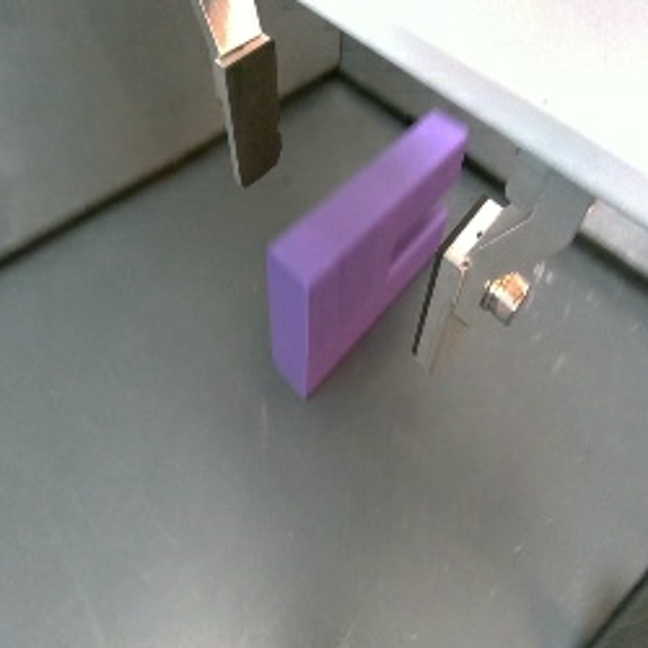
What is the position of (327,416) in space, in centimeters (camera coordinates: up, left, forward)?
(-2.8, -0.2, 16.5)

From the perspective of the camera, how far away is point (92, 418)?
159 mm

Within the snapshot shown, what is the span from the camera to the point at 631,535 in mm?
148

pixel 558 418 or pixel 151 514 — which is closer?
pixel 151 514

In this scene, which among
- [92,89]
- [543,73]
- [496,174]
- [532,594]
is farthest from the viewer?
[496,174]

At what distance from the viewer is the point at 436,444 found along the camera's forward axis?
0.162m

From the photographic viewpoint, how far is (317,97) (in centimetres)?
28.9

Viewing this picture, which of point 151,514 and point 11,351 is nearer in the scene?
point 151,514

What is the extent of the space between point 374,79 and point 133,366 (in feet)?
0.706

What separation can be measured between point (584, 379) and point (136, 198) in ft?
0.782

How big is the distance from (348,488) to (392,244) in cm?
7.4

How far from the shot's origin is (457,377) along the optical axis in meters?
0.178

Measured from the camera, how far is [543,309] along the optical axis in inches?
7.87

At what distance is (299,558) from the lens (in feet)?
0.454

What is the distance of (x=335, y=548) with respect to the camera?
14.0cm

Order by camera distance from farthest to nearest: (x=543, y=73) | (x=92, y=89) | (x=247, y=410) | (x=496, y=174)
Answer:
(x=496, y=174) → (x=92, y=89) → (x=247, y=410) → (x=543, y=73)

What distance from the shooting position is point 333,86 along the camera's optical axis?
298mm

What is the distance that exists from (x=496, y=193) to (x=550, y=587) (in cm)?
16.7

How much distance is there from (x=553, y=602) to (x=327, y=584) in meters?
0.075

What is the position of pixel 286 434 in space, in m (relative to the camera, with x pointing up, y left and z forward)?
(-0.033, 0.015, 0.161)

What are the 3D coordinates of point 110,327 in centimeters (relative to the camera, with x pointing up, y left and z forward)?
(-0.1, 9.7, 18.1)

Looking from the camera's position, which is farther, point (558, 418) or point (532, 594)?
point (558, 418)

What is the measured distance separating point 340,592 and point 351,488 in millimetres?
27
